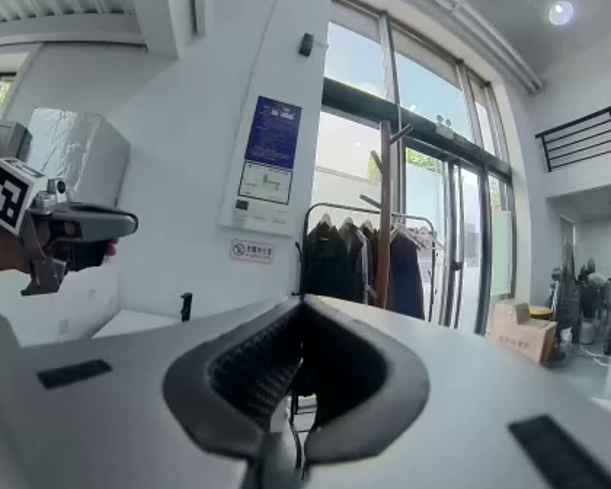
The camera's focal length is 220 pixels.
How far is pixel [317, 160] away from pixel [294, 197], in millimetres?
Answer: 600 millimetres
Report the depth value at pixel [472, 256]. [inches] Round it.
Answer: 93 inches
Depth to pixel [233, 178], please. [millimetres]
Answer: 1154 millimetres
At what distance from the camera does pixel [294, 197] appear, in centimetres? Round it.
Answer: 127 centimetres
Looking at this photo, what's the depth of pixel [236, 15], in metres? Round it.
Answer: 1.05 metres
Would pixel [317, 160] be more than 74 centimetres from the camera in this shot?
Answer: yes
